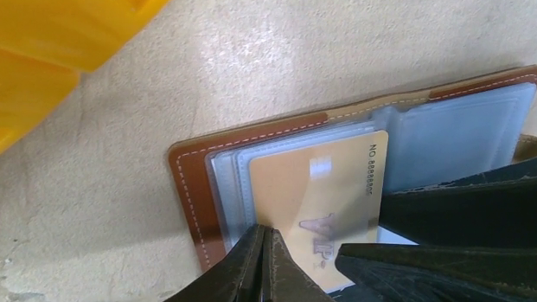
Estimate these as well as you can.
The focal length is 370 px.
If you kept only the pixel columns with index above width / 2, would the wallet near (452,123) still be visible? yes
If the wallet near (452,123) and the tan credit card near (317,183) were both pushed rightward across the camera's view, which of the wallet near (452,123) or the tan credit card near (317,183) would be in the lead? the wallet
